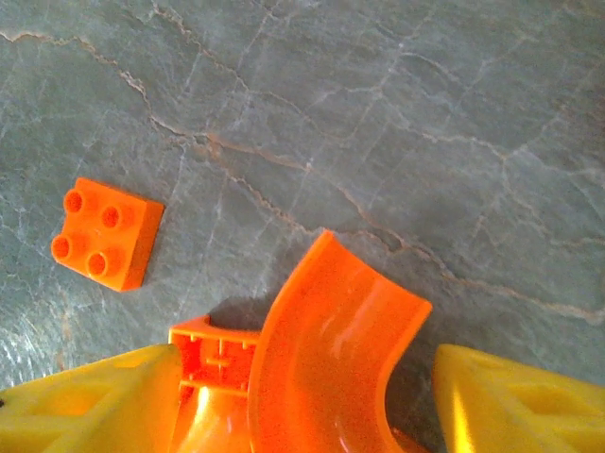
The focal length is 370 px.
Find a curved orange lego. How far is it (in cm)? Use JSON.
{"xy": [331, 349], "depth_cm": 9.0}
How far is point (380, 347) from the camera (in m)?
0.09
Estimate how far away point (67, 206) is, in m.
0.12
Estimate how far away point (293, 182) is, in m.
0.12
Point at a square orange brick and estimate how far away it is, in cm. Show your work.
Pixel: (104, 231)
Edges: (91, 279), (118, 190)
Size in pixels = sqrt((118 - 91)^2 + (279 - 190)^2) = 93 px
Real size: about 3.1 cm
Depth = focal length * real size / size in pixels = 370 * 3.1 / 93 = 12.3 cm
